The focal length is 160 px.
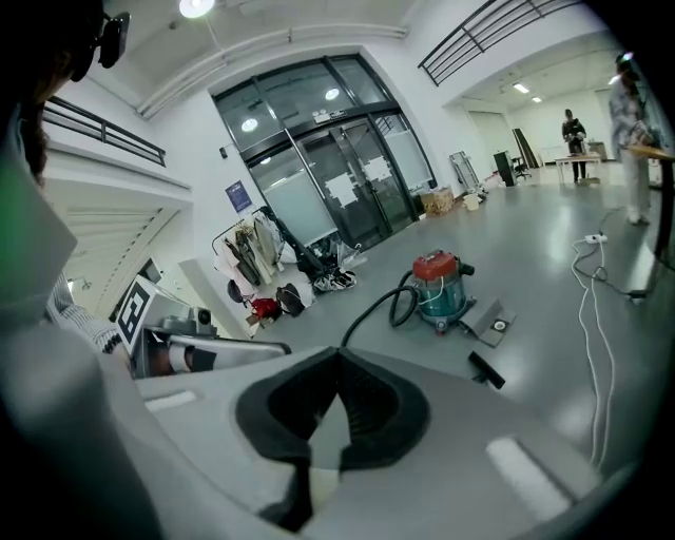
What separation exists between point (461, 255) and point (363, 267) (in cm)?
138.3

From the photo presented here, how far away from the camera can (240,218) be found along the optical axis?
223.1 cm

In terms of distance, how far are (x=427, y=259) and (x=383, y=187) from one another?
8.744 feet

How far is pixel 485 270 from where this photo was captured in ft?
3.526

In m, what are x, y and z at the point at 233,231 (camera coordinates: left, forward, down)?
(1.587, 2.082, -0.582)

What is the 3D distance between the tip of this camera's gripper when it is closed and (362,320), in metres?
1.352

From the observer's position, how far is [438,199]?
8.973 feet

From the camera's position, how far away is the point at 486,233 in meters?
1.496

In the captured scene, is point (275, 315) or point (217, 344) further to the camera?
point (275, 315)

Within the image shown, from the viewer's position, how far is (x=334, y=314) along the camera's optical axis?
1.707 m

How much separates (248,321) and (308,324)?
1571 mm

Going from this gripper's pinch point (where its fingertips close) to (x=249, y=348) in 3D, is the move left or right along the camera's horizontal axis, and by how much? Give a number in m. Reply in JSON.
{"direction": "left", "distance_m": 0.067}

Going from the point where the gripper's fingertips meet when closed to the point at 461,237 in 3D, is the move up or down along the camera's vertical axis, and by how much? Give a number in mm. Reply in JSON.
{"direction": "up", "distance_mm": 471}

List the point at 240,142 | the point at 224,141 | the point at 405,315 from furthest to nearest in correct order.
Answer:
the point at 240,142, the point at 224,141, the point at 405,315

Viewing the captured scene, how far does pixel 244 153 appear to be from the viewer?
2.186 m

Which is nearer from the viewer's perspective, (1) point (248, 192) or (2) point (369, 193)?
(1) point (248, 192)

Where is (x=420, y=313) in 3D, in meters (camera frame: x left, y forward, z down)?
(-0.601, 1.103, 0.325)

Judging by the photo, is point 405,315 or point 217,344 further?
point 405,315

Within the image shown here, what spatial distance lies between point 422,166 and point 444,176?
21.96 inches

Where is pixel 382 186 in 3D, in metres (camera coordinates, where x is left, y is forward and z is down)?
(-0.842, 2.918, -1.690)

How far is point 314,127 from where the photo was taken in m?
2.331

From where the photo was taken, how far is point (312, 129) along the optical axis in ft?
7.700

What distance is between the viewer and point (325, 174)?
8.749ft

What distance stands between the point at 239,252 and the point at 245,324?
4.607 feet

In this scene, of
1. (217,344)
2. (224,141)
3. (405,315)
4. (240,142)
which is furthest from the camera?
(240,142)

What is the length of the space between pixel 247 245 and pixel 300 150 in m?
1.972

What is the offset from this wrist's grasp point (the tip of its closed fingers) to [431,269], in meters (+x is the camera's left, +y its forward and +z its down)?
(-0.501, 0.685, -0.059)
